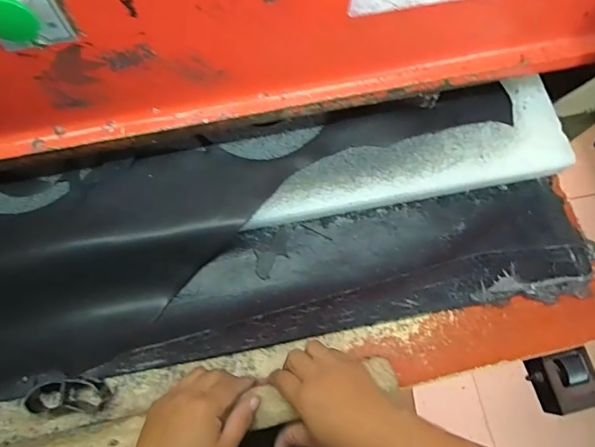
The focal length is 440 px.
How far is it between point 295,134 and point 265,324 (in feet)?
0.793

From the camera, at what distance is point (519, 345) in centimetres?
51.3

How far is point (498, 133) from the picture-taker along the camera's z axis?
57.5cm

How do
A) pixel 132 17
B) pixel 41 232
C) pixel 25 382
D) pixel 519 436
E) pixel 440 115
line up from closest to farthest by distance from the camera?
pixel 132 17, pixel 25 382, pixel 41 232, pixel 440 115, pixel 519 436

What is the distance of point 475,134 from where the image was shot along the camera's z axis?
57.5cm

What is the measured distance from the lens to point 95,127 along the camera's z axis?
1.576 feet

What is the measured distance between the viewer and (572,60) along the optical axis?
553 millimetres

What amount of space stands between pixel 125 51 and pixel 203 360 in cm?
32.8

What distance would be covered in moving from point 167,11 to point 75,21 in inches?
2.95

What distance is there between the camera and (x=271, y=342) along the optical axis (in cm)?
49.4

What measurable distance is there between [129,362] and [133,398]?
3.8 centimetres

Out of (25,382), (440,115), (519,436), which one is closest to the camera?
(25,382)

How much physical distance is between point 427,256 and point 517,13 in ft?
1.020

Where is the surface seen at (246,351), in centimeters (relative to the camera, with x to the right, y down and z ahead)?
(-5.9, 14.7, 49.8)

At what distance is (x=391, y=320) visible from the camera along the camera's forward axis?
513 millimetres

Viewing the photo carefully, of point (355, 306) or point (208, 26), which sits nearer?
point (208, 26)

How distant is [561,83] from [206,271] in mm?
532

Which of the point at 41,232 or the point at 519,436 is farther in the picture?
the point at 519,436

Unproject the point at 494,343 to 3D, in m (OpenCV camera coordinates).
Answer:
(0.231, 0.141, 0.511)

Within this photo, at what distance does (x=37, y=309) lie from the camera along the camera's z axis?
50.0 cm

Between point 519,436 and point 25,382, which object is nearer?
point 25,382

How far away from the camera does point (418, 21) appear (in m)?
0.510

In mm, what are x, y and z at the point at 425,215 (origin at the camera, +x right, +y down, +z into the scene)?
(170, -10, 576)
